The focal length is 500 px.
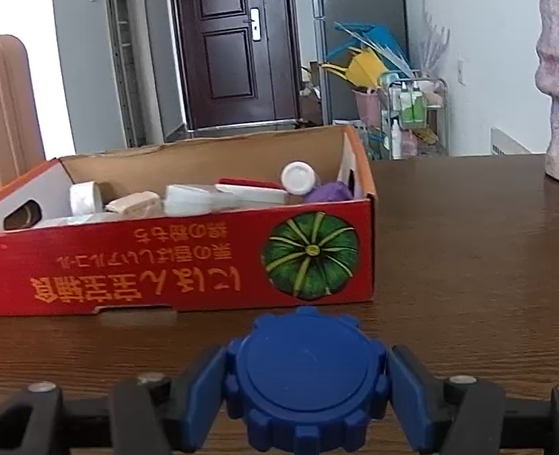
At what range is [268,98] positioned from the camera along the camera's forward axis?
478.0 cm

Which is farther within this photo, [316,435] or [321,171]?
[321,171]

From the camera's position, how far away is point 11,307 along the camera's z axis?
0.34 meters

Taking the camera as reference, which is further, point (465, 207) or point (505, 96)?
point (505, 96)

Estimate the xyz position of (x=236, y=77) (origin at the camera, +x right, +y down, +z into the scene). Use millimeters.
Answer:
(-424, -1458, 4728)

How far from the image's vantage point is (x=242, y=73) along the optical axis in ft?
15.45

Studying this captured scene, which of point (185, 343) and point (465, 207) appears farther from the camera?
point (465, 207)

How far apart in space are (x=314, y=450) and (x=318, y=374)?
22 millimetres

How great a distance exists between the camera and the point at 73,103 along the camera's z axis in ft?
9.21

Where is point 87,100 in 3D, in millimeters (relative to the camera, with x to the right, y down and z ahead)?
(-1233, -812, 2990)

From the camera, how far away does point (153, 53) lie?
407.0cm

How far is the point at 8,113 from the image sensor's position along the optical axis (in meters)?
0.56

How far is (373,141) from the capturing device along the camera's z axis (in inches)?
97.36

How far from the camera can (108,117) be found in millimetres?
3320

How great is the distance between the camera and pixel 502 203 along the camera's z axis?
452 mm

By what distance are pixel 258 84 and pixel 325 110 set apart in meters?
1.80

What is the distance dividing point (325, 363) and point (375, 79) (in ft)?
8.12

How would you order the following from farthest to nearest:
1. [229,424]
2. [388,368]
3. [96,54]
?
1. [96,54]
2. [229,424]
3. [388,368]

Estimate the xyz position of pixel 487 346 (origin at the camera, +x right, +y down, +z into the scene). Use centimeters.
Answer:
(11.6, 6.7, 26.0)

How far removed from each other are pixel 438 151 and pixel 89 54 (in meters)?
2.29

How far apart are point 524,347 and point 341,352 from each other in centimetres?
16.8

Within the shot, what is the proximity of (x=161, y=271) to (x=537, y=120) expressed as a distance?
3.590 feet

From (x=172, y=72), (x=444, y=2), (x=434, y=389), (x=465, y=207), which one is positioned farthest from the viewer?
(x=172, y=72)
